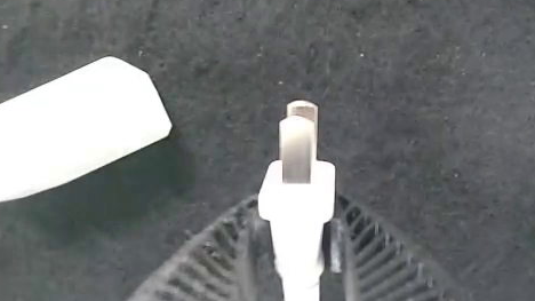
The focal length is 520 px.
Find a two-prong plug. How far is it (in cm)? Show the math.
Pixel: (298, 205)
Edges: (259, 214), (325, 223)
Size in the image = sqrt((325 - 259)^2 + (223 - 214)^2) = 67 px
Real size: about 1.5 cm
Depth = focal length * real size / size in the image = 520 * 1.5 / 67 = 11.6 cm
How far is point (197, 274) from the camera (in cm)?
9.7
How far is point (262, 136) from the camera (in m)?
0.155
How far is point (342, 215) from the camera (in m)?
0.119
